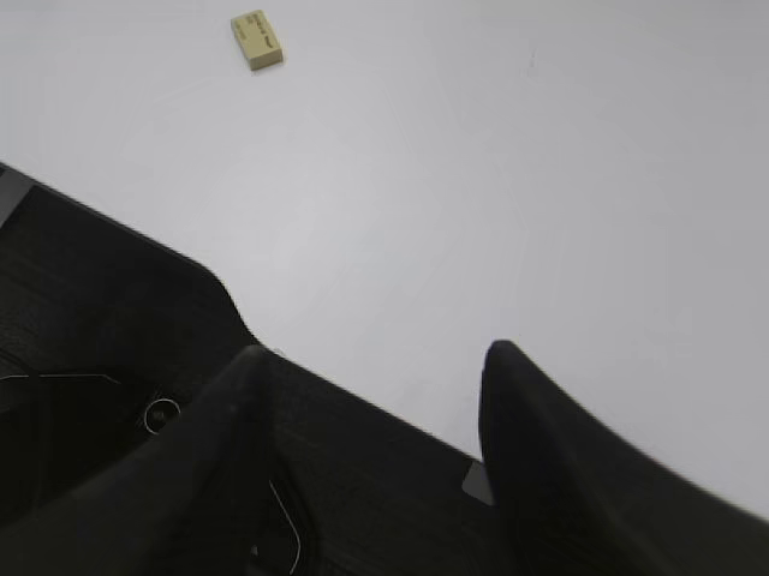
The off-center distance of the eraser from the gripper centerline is 7.0cm to the left.
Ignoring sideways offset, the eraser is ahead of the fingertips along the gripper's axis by 28.4cm.
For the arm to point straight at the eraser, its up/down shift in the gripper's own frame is 5.2cm up.
